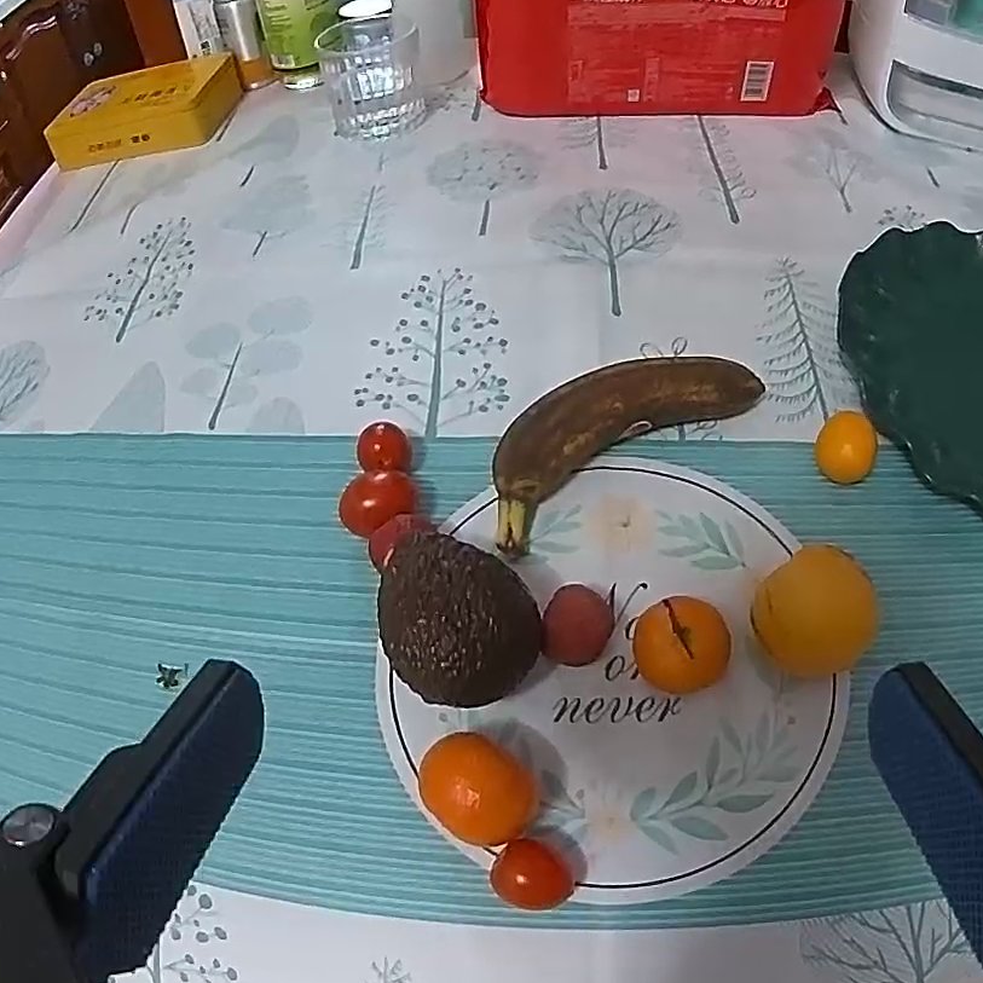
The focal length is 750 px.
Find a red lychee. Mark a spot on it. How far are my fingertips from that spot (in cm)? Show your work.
Where the fingertips would meet: at (555, 654), depth ≈ 13.1 cm
Red lychee: at (577, 623), depth ≈ 28.9 cm
Forward = object depth - fingertip depth = 28.9 - 13.1 = 15.8 cm
Right of the fingertips ≈ 0.8 cm
Down from the fingertips ≈ 2.9 cm
Total distance = sqrt(forward^2 + right^2 + down^2) = sqrt(15.8^2 + 0.8^2 + 2.9^2) = 16.1 cm
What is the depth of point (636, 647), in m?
0.289
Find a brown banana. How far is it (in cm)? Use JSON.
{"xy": [623, 417], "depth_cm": 34.8}
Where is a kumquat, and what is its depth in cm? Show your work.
Position in the image: (843, 445)
Opposite edges: (846, 410), (846, 485)
Size in the image = 485 - 410 = 75 px
Actual size ≈ 3.6 cm
Distance = focal length * actual size / size in the image = 750 * 3.6 / 75 = 36.0 cm
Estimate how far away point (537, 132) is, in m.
0.540
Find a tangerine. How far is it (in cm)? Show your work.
Position in the image: (680, 643)
Opposite edges: (635, 660), (728, 629)
Size in the image = sqrt((728 - 635)^2 + (660 - 629)^2) = 98 px
Actual size ≈ 3.8 cm
Distance = focal length * actual size / size in the image = 750 * 3.8 / 98 = 29.1 cm
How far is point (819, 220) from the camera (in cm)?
47.4
